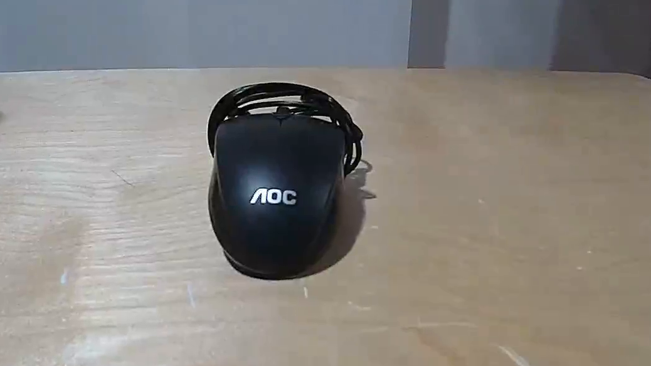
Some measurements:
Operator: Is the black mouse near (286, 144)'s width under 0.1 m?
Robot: Yes.
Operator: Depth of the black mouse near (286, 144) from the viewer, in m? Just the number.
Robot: 0.251
